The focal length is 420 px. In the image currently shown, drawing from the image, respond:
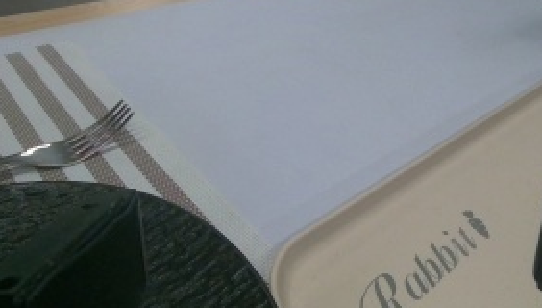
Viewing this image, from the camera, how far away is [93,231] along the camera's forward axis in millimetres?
72

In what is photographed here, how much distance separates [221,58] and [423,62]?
183mm

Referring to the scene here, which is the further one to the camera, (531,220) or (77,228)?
(531,220)

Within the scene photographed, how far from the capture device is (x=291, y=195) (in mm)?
238

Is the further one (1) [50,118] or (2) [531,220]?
(1) [50,118]

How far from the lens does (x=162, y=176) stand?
0.801ft

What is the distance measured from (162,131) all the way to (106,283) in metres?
0.212

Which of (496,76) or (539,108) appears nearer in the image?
(539,108)

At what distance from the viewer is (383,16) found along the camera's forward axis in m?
0.467

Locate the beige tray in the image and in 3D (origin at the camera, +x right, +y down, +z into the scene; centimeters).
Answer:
(466, 266), at (9.8, 5.6, 20.0)

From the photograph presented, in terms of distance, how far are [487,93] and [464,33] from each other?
127mm

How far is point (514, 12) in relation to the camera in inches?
19.56

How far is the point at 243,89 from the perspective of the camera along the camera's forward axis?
32.7 centimetres

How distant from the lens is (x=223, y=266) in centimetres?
17.2

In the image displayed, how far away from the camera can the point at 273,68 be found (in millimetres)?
357

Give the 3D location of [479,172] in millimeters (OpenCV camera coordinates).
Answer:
(132, 11, 256)

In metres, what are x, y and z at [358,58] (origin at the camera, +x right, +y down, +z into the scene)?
(0.080, -0.086, 0.381)

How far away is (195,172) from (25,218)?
0.089 m
